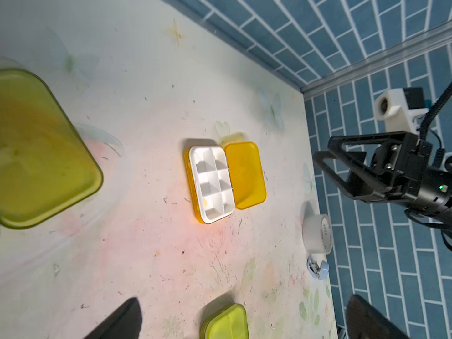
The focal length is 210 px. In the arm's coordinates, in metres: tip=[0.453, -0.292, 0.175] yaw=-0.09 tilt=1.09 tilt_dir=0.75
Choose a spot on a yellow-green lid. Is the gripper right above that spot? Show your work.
Yellow-green lid: pixel (224, 332)
Spot straight below the gripper: (104, 269)
Offset right in the picture ≈ 0.138 m
Offset up in the picture ≈ -0.082 m
Picture right, in the arm's axes = (cos(yaw), sin(yaw)) = (cos(-0.09), sin(-0.09)) = (0.996, -0.090)
Picture up, in the arm's axes = (-sin(yaw), cos(yaw)) = (0.090, 0.996)
Move = offset right × picture right + offset up × picture up = 0.138 × (0.996, -0.090) + (-0.082) × (0.090, 0.996) = (0.130, -0.094) m
New position = tip + move = (0.453, -0.292) + (0.130, -0.094) = (0.583, -0.386) m
Distance to move = √(0.130² + (-0.094)²) = 0.160 m
Lined up (within 0.02 m)? 0.160 ≥ 0.02, so no
